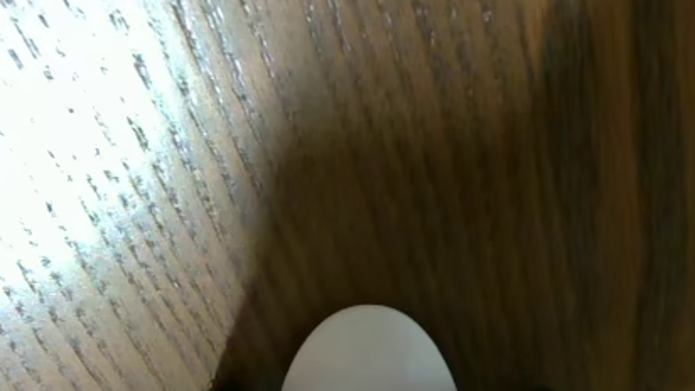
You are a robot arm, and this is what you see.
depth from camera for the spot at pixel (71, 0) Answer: 65mm
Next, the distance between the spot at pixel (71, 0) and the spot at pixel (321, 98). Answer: 31mm
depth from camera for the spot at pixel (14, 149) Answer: 73mm
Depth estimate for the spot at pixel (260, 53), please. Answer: 68mm
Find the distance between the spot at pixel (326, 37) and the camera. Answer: 67mm
